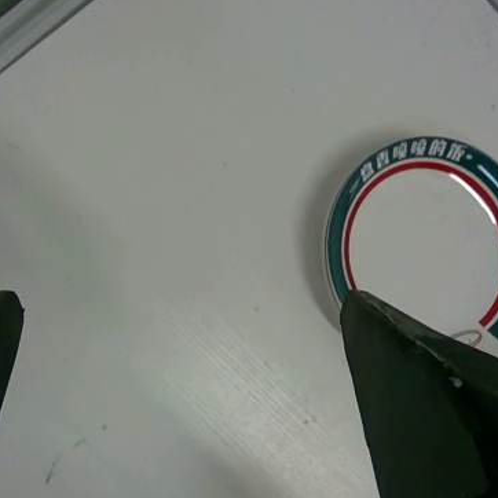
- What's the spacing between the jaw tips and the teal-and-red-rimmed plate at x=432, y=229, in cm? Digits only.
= 37.5
